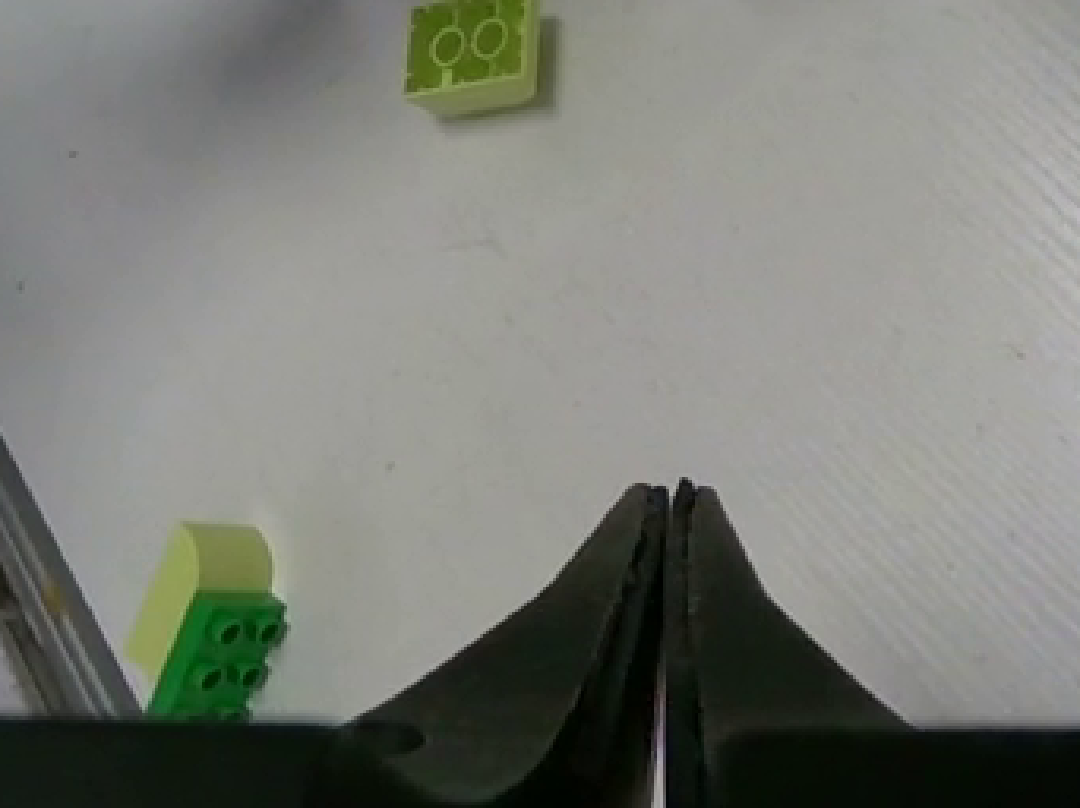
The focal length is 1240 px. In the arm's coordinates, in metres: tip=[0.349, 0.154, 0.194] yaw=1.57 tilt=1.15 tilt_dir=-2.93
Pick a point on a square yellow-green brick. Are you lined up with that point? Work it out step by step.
Square yellow-green brick: pixel (475, 45)
Spot straight below the gripper: (1003, 589)
Offset right in the image: about -0.153 m
Offset up in the image: about 0.168 m
Image right, in the arm's axes = (cos(yaw), sin(yaw)) = (cos(1.57), sin(1.57)) = (0.001, 1.000)
Image up, in the arm's axes = (-sin(yaw), cos(yaw)) = (-1.000, 0.001)
Move = offset right * image right + offset up * image up = -0.153 * (0.001, 1.000) + 0.168 * (-1.000, 0.001) = (-0.168, -0.153) m
New position = tip + move = (0.349, 0.154) + (-0.168, -0.153) = (0.181, 0.001) m
Length of the move = sqrt((-0.168)^2 + (-0.153)^2) = 0.227 m
Lined up (within 0.02 m)? 0.227 >= 0.02, so no
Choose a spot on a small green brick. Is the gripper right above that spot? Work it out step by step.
Small green brick: pixel (213, 673)
Spot straight below the gripper: (1003, 589)
Offset right in the image: about -0.251 m
Offset up in the image: about -0.025 m
Image right, in the arm's axes = (cos(yaw), sin(yaw)) = (cos(1.57), sin(1.57)) = (0.001, 1.000)
Image up, in the arm's axes = (-sin(yaw), cos(yaw)) = (-1.000, 0.001)
Move = offset right * image right + offset up * image up = -0.251 * (0.001, 1.000) + (-0.025) * (-1.000, 0.001) = (0.025, -0.251) m
New position = tip + move = (0.349, 0.154) + (0.025, -0.251) = (0.374, -0.097) m
Length of the move = sqrt(0.025^2 + (-0.251)^2) = 0.252 m
Lined up (within 0.02 m)? 0.252 >= 0.02, so no
